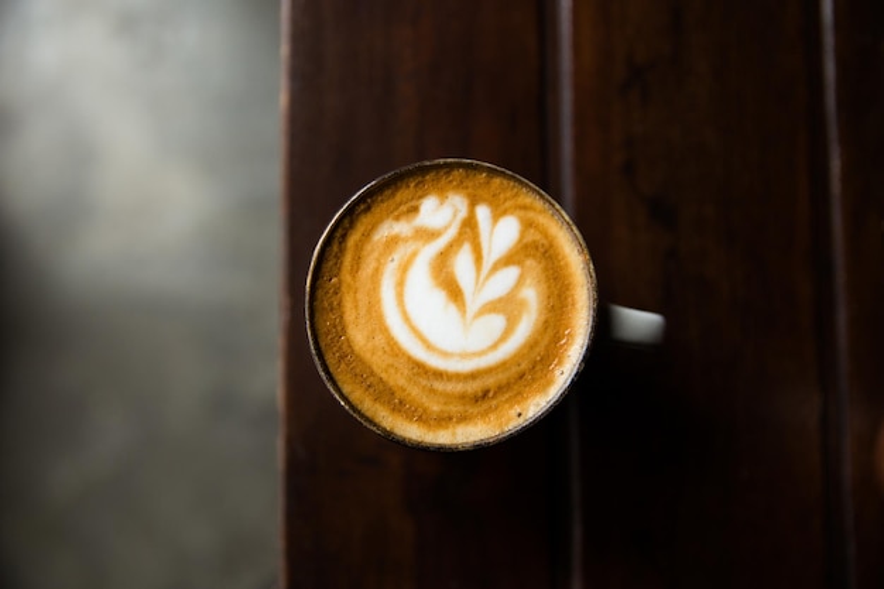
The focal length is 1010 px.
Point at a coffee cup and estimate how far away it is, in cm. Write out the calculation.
Location: (455, 304)
Opposite edges: (305, 304), (661, 318)
Size in the image = √((661 − 305)² + (318 − 304)²) = 356 px
True size ≈ 11.3 cm
Depth = focal length × true size ÷ size in the image = 1010 × 11.3 ÷ 356 = 32.1 cm
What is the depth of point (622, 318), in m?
0.355
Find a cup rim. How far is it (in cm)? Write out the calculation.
Location: (318, 346)
Opposite edges: (307, 276), (592, 335)
Size in the image = √((592 − 307)² + (335 − 276)²) = 291 px
True size ≈ 9.1 cm
Depth = focal length × true size ÷ size in the image = 1010 × 9.1 ÷ 291 = 31.6 cm
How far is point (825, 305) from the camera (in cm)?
37.3
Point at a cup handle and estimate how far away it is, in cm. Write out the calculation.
Location: (634, 326)
Opposite edges: (607, 319), (663, 334)
Size in the image = √((663 − 607)² + (334 − 319)²) = 58 px
True size ≈ 2.0 cm
Depth = focal length × true size ÷ size in the image = 1010 × 2.0 ÷ 58 = 34.8 cm
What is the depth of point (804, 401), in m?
0.369
